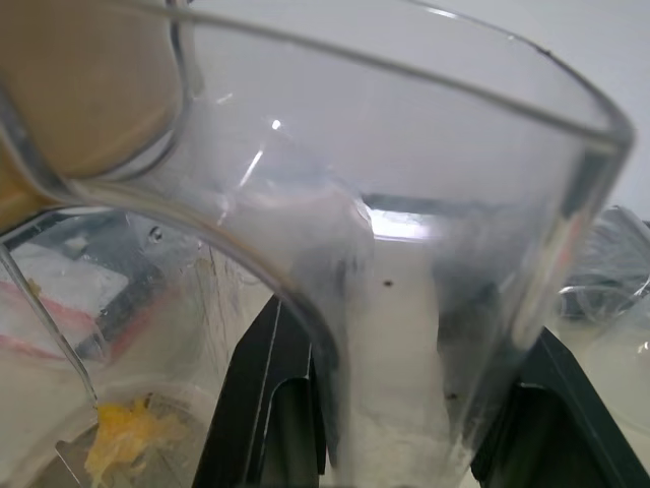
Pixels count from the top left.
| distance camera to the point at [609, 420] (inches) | 2.5 |
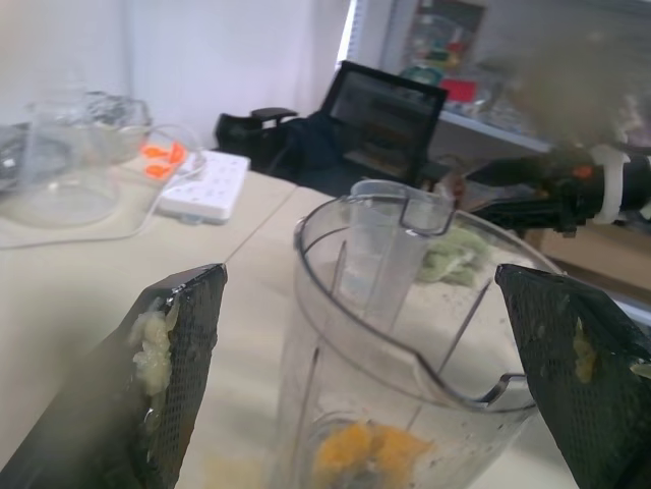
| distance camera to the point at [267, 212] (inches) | 21.4 |
